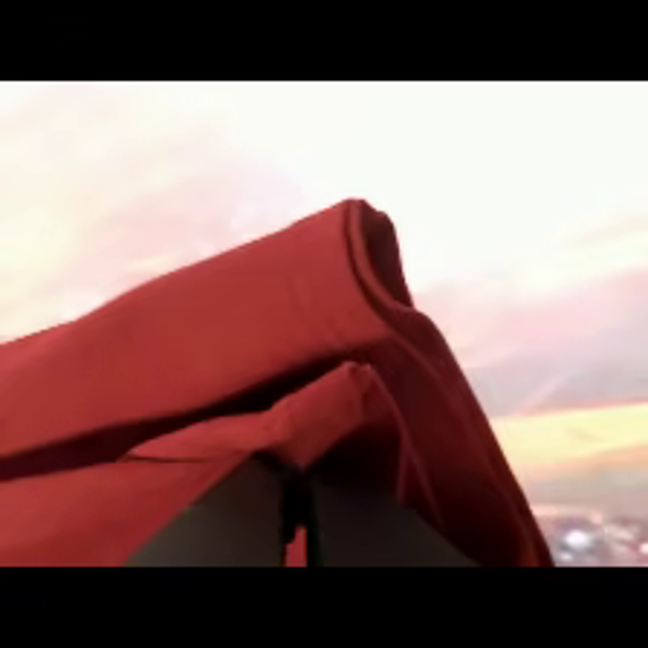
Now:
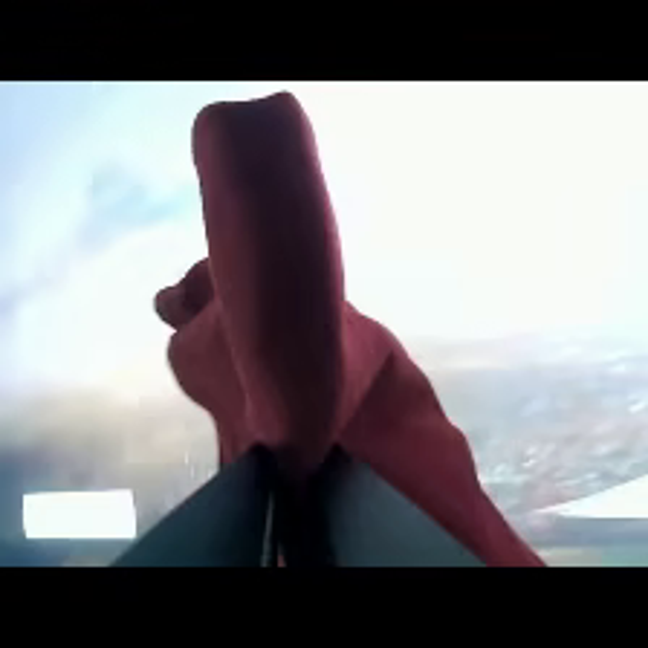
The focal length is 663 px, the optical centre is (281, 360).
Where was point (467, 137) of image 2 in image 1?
out of view
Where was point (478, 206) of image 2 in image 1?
out of view
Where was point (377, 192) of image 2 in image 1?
out of view
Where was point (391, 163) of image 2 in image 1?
out of view
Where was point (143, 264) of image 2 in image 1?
out of view
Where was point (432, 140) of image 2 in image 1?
out of view
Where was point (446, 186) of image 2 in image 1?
out of view
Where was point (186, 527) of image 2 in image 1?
on the gripper
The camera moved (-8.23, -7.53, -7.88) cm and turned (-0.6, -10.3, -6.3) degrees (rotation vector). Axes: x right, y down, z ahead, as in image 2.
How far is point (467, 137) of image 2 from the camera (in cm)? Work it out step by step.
Match in image 1: out of view, so can't triangulate
Depth ≈ 32.0 cm
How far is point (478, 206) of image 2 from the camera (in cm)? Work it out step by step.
Match in image 1: out of view, so can't triangulate
Depth ≈ 31.9 cm
